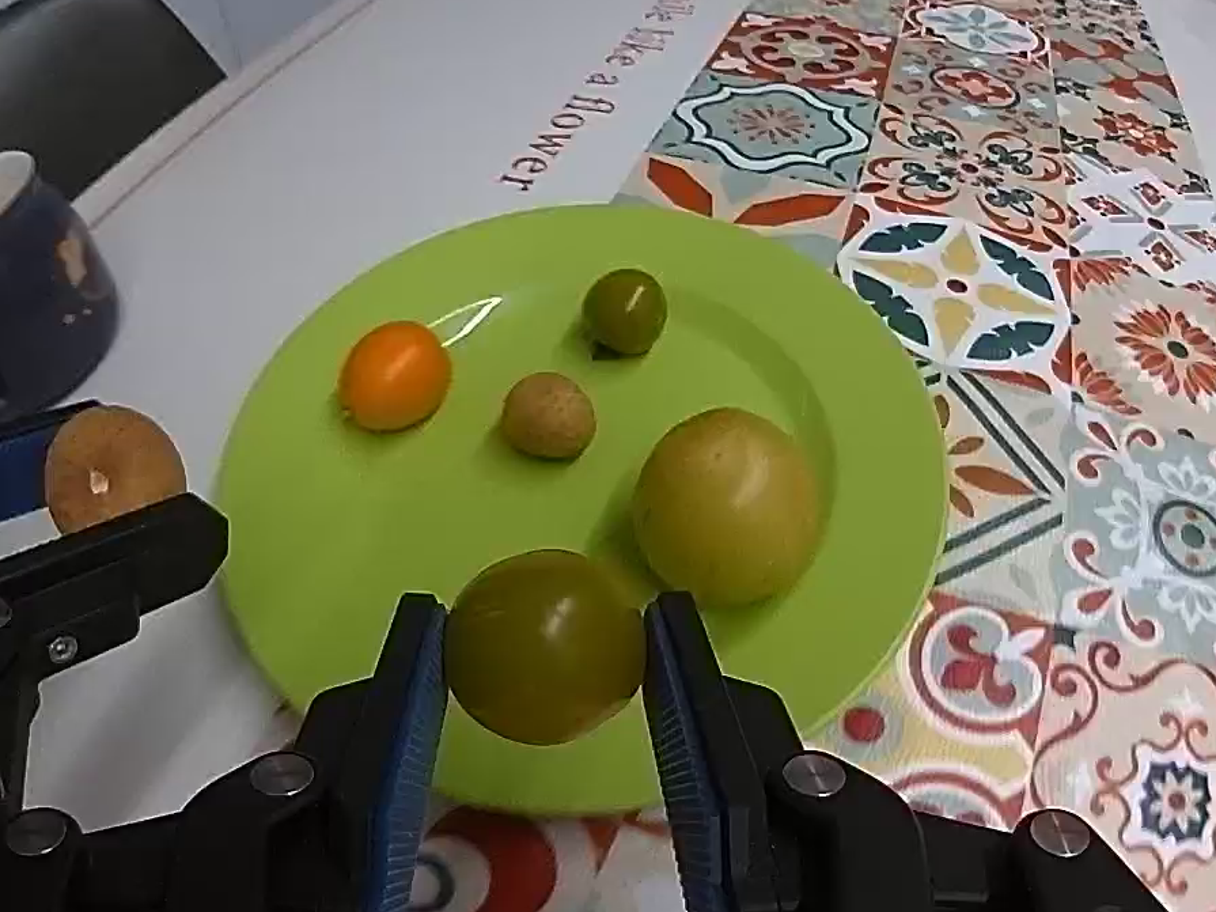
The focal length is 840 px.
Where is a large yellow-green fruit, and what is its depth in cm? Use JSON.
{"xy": [727, 507], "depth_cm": 19.4}
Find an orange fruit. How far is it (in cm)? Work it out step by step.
Pixel: (396, 374)
Edge pixels: (338, 377), (451, 377)
Span in pixels = 451 - 338 = 113 px
Physical span ≈ 3.6 cm
Depth = focal length · physical span / span in pixels = 840 · 3.6 / 113 = 26.8 cm
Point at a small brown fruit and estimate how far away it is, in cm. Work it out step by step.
Pixel: (550, 415)
Edge pixels: (502, 404), (595, 430)
Span in pixels = √((595 - 502)² + (430 - 404)²) = 97 px
Physical span ≈ 2.9 cm
Depth = focal length · physical span / span in pixels = 840 · 2.9 / 97 = 25.1 cm
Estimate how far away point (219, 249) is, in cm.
36.5
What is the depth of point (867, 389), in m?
0.245
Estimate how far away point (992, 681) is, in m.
0.195
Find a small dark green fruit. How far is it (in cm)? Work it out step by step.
Pixel: (624, 311)
Edge pixels: (624, 268), (624, 359)
Span in pixels = 359 - 268 = 91 px
Physical span ≈ 3.0 cm
Depth = focal length · physical span / span in pixels = 840 · 3.0 / 91 = 27.7 cm
